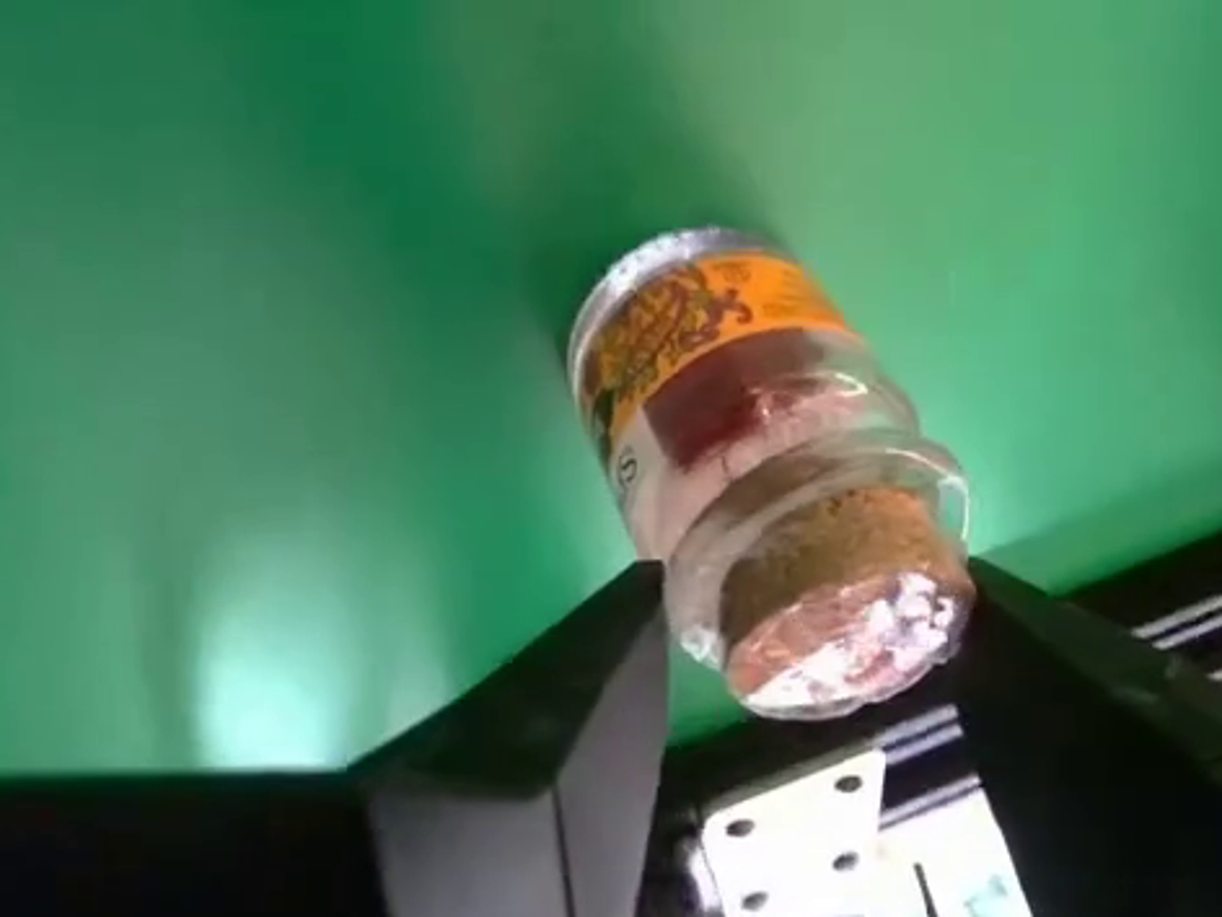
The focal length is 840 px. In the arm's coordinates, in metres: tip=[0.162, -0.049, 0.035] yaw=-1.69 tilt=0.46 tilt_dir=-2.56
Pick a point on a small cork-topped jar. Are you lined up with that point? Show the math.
Small cork-topped jar: pixel (757, 493)
Going straight down, the gripper lands at: (799, 610)
Error right in the image ≈ -0.007 m
Error up in the image ≈ 0.021 m
Image right, in the arm's axes = (cos(yaw), sin(yaw)) = (cos(-1.69), sin(-1.69)) = (-0.119, -0.993)
Image up, in the arm's axes = (-sin(yaw), cos(yaw)) = (0.993, -0.119)
Move = error right × image right + error up × image up = -0.007 × (-0.119, -0.993) + 0.021 × (0.993, -0.119) = (0.022, 0.004) m
New position = tip + move = (0.162, -0.049) + (0.022, 0.004) = (0.184, -0.045) m
Length of the move = √(0.022² + 0.004²) = 0.022 m
Lined up (within 0.02 m)? 0.022 ≥ 0.02, so no
